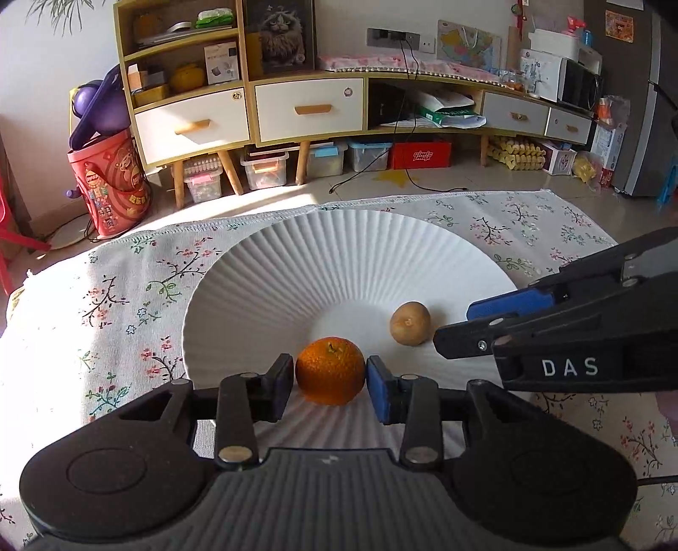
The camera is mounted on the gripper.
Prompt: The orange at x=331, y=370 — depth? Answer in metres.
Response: Depth: 0.136 m.

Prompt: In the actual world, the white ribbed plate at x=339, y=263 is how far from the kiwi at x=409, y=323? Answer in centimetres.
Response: ~7.6 cm

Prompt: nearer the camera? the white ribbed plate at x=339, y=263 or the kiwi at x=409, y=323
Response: It's the kiwi.

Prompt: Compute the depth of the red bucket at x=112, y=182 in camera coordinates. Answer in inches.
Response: The depth is 33.1 in.

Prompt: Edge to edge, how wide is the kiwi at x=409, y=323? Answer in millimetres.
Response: Looks like 27 mm.

